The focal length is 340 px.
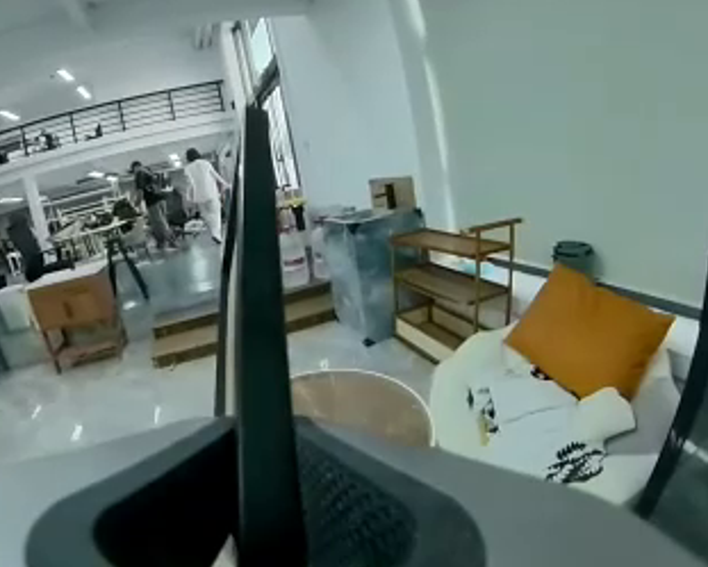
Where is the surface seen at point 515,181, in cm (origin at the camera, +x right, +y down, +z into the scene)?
(87.2, -52.5, 176.8)

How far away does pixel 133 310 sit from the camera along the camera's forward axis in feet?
8.691

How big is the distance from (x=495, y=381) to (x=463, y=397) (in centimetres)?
14.3

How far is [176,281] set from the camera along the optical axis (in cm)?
333.6

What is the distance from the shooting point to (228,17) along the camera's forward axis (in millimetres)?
2238

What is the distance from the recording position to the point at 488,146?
6.023ft

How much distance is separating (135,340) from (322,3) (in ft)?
10.817

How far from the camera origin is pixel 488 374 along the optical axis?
53.71 inches

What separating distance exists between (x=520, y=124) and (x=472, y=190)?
1.713 feet

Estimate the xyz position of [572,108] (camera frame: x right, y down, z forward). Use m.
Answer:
(0.994, -0.736, 1.344)

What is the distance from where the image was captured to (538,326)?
134.4cm

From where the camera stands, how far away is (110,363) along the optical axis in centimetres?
220.2

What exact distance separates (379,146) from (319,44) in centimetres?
119.4

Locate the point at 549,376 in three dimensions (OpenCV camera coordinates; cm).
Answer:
(74.9, 35.4, 126.7)

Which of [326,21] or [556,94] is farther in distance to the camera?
[326,21]

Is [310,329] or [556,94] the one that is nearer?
[556,94]

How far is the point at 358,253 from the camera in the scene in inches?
79.75

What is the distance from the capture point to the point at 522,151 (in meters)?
1.661

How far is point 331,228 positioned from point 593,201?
146.6 cm

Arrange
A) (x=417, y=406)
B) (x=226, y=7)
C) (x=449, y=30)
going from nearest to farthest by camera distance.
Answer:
(x=417, y=406) → (x=449, y=30) → (x=226, y=7)

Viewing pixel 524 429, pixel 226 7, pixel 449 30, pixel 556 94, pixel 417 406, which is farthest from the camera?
pixel 226 7

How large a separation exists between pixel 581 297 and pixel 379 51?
6.164 feet

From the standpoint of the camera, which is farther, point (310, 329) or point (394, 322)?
point (310, 329)
